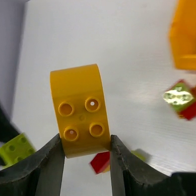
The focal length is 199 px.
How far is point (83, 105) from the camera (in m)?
0.127
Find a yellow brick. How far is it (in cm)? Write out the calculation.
Position in the image: (79, 110)
Edges: (73, 67), (87, 155)
Size in the image = √((87 - 73)² + (155 - 67)²) = 89 px
Actual size ≈ 6.1 cm
Depth = focal length · actual size / size in the image = 199 · 6.1 / 89 = 13.6 cm
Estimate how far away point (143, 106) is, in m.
0.399
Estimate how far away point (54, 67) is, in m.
0.613
